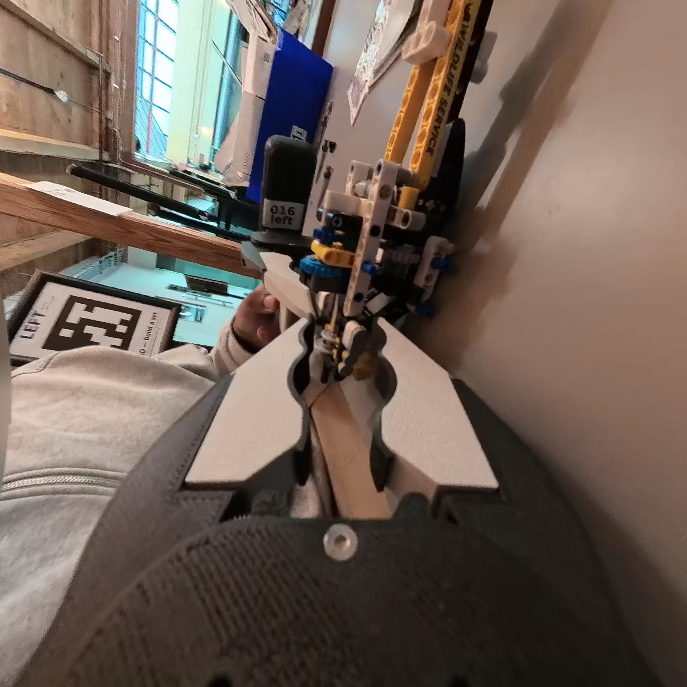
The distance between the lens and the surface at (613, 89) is 0.089 meters.
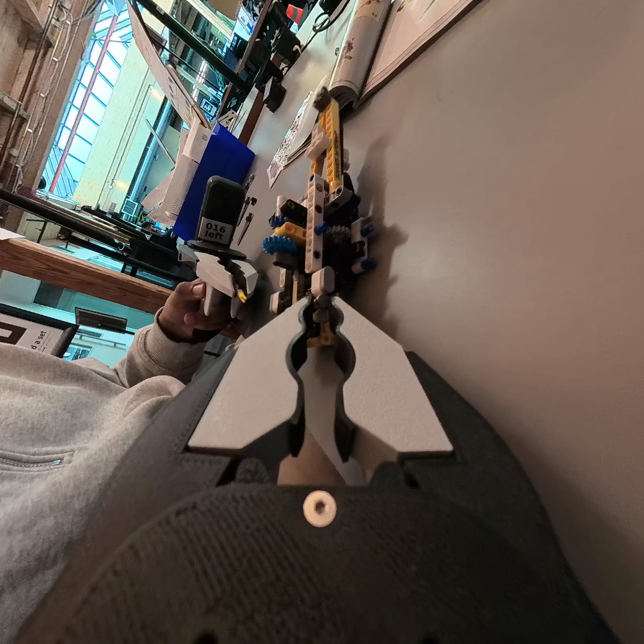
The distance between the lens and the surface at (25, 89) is 4.123 meters.
